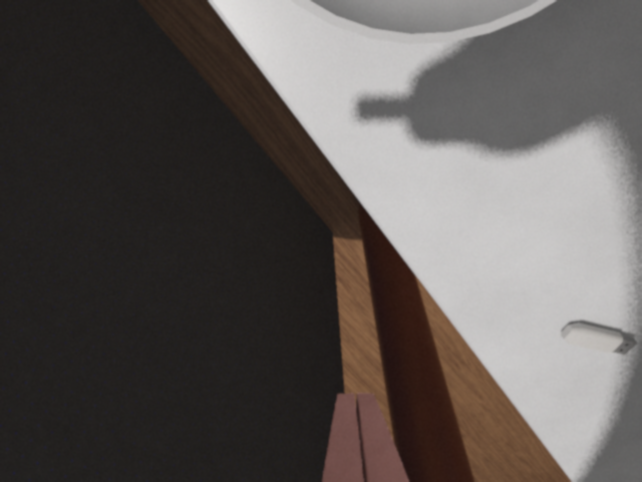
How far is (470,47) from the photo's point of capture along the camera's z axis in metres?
0.18

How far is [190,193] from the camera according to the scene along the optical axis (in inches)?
24.89

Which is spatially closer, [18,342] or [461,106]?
[461,106]

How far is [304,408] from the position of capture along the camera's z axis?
615mm

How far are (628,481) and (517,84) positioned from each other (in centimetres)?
39.9

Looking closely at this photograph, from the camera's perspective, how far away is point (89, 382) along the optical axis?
1.199 feet

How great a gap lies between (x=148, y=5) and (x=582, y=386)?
0.85 m

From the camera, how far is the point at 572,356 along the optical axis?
0.992 ft

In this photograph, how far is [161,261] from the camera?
510 mm

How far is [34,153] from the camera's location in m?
0.43

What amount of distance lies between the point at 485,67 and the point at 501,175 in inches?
2.11

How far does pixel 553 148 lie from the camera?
0.21 m

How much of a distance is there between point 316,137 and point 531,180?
10.7 centimetres

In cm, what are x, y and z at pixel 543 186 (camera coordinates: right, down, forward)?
(10.9, -2.7, 22.4)

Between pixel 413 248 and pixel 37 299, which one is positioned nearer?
pixel 413 248

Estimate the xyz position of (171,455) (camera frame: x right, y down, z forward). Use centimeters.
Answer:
(-13.0, 18.6, 39.7)

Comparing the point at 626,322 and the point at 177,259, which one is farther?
the point at 177,259

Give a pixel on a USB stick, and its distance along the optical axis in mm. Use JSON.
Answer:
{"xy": [597, 338], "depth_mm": 280}
